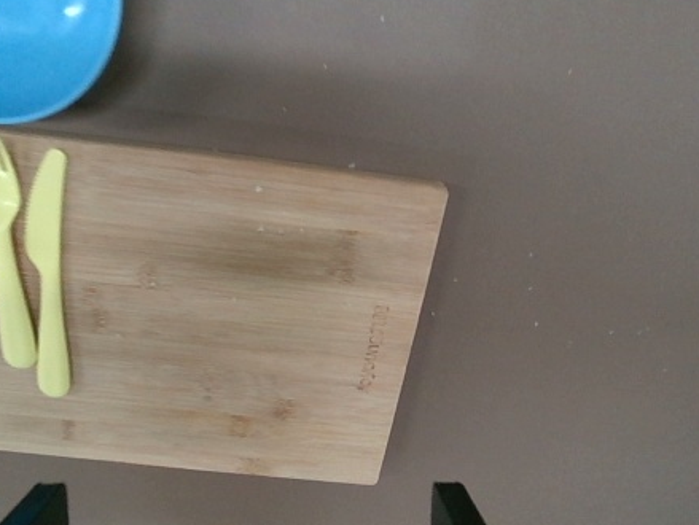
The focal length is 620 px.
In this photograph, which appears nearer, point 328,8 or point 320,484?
point 328,8

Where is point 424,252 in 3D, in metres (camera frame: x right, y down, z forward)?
(0.047, -0.007, 0.399)

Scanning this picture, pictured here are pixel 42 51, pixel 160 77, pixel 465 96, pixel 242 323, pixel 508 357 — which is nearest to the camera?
pixel 42 51

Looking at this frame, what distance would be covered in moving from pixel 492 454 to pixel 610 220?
7.85 inches

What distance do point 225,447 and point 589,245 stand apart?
291 mm

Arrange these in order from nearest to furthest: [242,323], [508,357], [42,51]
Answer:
[42,51], [242,323], [508,357]

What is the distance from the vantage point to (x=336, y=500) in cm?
49.4

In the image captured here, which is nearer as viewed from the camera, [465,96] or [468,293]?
[465,96]

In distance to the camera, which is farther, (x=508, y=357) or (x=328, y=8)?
(x=508, y=357)

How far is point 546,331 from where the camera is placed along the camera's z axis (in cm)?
45.0

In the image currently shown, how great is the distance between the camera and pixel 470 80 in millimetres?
371

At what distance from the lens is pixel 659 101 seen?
0.390 meters

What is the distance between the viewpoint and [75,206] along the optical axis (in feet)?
1.184

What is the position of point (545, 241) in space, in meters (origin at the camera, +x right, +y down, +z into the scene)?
(0.128, -0.014, 0.421)

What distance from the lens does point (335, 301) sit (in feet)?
1.330

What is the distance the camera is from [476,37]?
0.362m

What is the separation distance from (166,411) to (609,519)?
14.80 inches

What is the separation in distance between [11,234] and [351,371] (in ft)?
0.780

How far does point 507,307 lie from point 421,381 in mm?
81

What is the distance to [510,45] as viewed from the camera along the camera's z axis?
1.200 ft

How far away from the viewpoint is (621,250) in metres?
0.430

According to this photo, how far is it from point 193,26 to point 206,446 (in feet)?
0.944

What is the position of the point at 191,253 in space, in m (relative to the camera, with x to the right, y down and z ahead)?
(-0.100, -0.006, 0.382)
